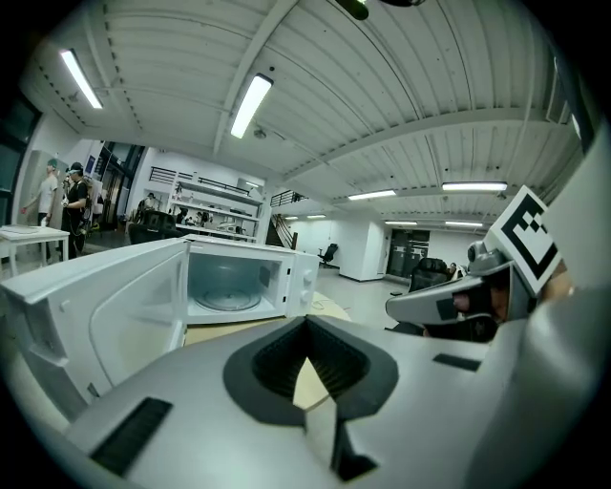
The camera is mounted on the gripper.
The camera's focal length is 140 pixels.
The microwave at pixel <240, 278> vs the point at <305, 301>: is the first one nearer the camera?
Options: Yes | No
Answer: No
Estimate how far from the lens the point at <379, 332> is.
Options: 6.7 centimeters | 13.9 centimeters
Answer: 6.7 centimeters
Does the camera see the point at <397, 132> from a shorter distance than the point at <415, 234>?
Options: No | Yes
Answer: Yes
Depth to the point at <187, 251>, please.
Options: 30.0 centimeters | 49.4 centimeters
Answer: 30.0 centimeters
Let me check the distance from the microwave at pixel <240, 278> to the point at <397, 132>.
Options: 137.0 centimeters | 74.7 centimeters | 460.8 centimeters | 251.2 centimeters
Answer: 251.2 centimeters
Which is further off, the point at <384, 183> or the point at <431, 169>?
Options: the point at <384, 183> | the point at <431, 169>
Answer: the point at <384, 183>
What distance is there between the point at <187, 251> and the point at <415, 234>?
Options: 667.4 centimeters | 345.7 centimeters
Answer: 667.4 centimeters
